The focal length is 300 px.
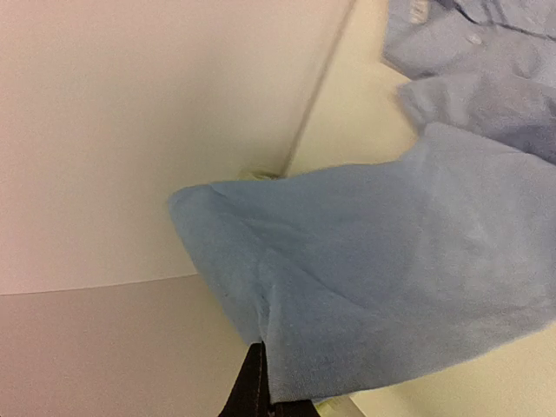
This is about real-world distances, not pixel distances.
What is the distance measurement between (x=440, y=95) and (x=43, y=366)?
0.573 meters

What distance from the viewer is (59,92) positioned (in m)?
0.249

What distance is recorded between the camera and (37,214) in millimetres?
304

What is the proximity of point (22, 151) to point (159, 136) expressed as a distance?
17.6 cm

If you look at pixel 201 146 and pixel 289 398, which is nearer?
pixel 289 398

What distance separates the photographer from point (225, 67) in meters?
0.341

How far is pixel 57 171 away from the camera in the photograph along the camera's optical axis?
0.295m

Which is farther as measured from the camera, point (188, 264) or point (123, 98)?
point (188, 264)

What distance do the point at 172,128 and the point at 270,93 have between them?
0.477 feet

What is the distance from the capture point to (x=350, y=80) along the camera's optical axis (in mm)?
350

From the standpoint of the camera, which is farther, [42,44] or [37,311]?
[37,311]

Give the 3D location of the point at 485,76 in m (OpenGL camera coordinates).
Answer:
(0.205, 0.121, -0.212)

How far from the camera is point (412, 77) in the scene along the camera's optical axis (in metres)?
0.282

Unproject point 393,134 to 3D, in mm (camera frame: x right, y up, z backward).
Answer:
(141, 79, -311)

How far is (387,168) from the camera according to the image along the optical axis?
264mm

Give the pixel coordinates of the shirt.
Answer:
[391, 287]

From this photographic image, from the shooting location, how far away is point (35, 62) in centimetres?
21.5
